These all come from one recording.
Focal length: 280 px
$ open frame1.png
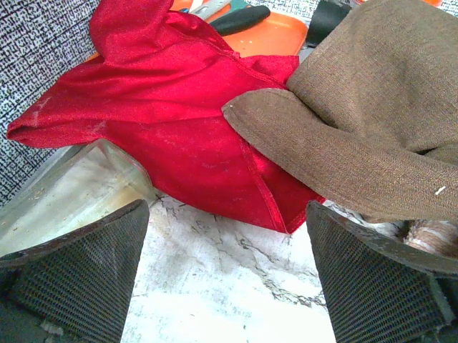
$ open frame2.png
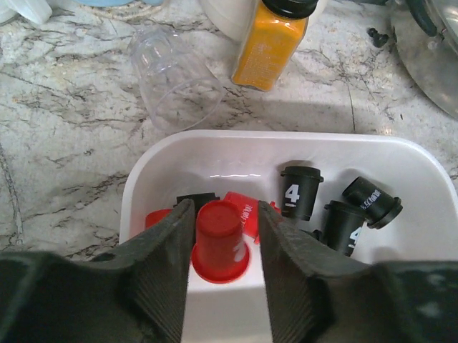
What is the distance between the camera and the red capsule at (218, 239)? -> 0.128 meters.
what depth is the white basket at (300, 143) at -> 0.207 meters.
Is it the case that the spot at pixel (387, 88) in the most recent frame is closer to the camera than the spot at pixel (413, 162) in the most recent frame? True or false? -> False.
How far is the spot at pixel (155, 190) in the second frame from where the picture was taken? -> 0.208 meters.
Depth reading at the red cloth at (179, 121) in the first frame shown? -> 0.268 meters.
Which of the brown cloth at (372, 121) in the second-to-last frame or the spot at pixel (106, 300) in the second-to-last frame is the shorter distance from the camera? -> The spot at pixel (106, 300) in the second-to-last frame.
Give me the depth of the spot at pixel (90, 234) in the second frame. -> 0.218 meters.
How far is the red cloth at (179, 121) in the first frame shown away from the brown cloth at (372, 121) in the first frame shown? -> 0.186 meters.
